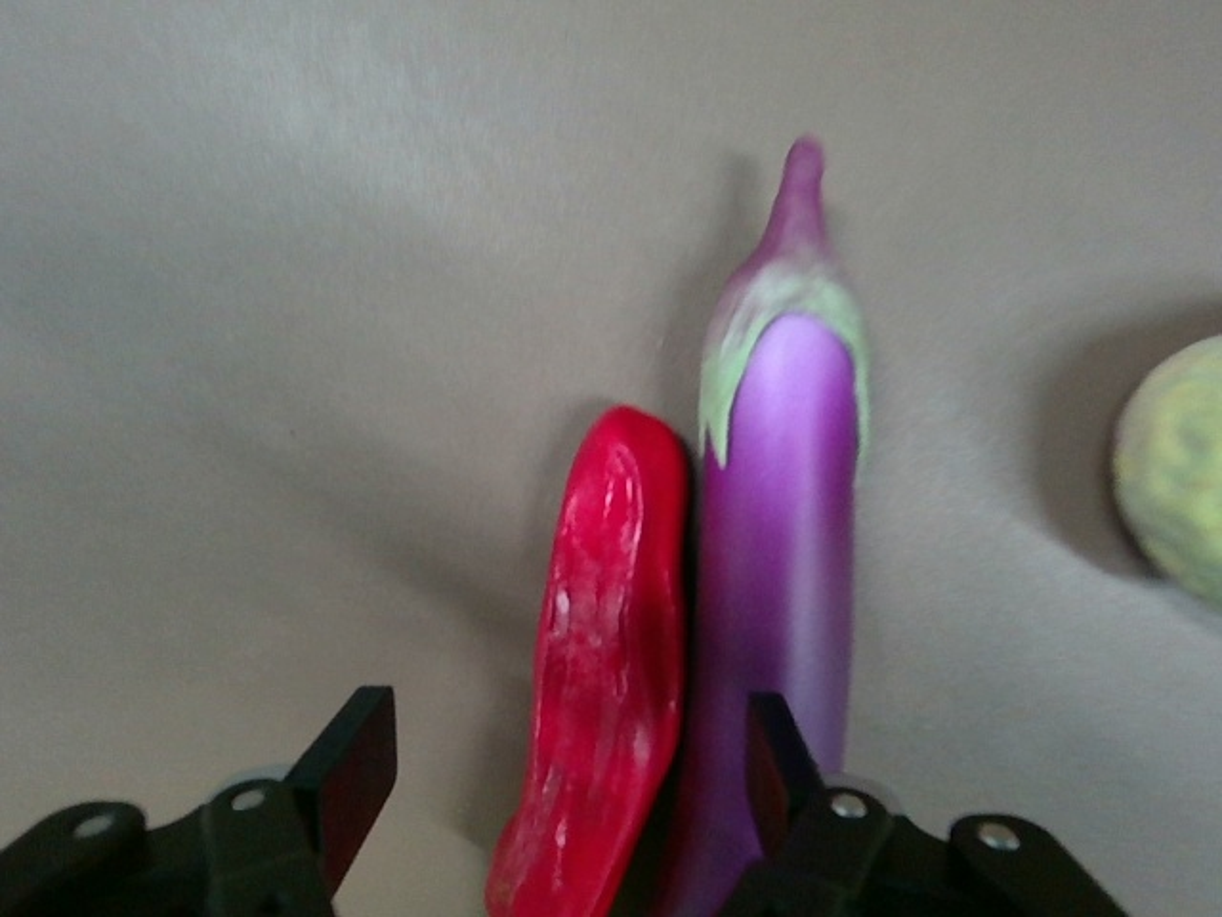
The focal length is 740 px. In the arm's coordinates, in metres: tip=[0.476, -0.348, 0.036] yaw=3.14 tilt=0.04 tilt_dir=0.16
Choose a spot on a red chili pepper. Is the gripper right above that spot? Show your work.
Red chili pepper: pixel (608, 648)
Where the gripper would land: (571, 743)
Error right in the picture ≈ 0.009 m
Error up in the picture ≈ 0.021 m
Picture right, in the arm's axes = (cos(yaw), sin(yaw)) = (cos(3.14), sin(3.14)) = (-1.000, 0.002)
Picture up, in the arm's axes = (-sin(yaw), cos(yaw)) = (-0.002, -1.000)
Move = error right × picture right + error up × picture up = 0.009 × (-1.000, 0.002) + 0.021 × (-0.002, -1.000) = (-0.009, -0.021) m
Goal = tip + move = (0.476, -0.348) + (-0.009, -0.021) = (0.467, -0.369) m
Length of the move = √((-0.009)² + (-0.021)²) = 0.023 m
Lined up (within 0.02 m)? 0.023 ≥ 0.02, so no
